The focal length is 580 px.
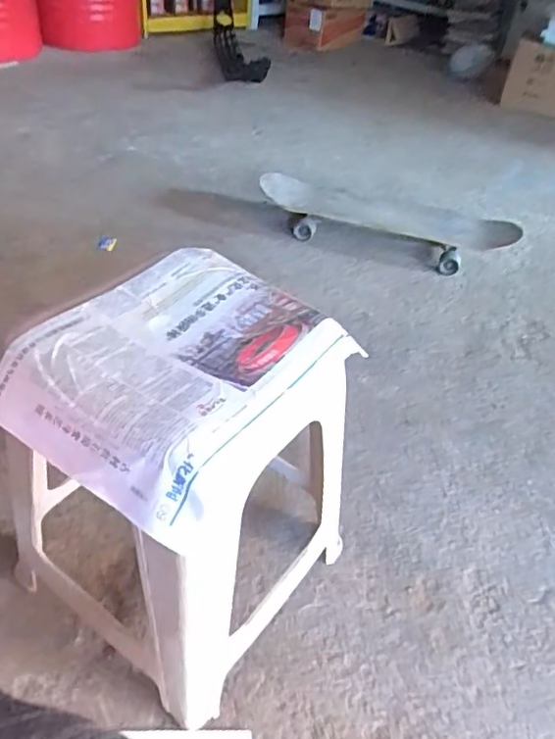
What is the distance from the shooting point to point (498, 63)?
226.7 cm

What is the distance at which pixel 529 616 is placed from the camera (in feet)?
2.800

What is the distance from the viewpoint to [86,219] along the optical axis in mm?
1655

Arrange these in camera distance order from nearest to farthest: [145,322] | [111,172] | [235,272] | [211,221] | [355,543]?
[145,322] → [235,272] → [355,543] → [211,221] → [111,172]

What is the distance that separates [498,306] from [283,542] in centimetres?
82.9

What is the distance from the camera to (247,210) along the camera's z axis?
5.478ft

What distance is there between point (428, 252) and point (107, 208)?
927mm

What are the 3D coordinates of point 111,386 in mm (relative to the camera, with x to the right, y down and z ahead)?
(-157, 16, 548)

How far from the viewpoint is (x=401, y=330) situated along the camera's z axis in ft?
4.356

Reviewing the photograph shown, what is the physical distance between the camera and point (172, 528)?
0.487 metres

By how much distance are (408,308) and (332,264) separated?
24.3 cm

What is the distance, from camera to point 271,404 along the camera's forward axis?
55.0cm

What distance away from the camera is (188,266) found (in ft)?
2.307

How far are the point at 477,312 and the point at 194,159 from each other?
1.081 meters

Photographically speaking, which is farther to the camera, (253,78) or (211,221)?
(253,78)

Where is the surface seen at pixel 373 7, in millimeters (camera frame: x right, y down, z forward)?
(390, -1476, 2367)

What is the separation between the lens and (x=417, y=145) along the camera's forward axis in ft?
5.993

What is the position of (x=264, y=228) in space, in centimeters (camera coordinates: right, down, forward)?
(-3.7, -39.0, 161.1)

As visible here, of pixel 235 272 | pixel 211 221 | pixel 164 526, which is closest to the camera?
pixel 164 526

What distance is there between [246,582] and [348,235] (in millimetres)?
999

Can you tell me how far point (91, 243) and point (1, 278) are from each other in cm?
25.0

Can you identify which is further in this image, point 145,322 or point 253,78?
point 253,78

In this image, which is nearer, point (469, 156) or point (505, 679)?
point (505, 679)
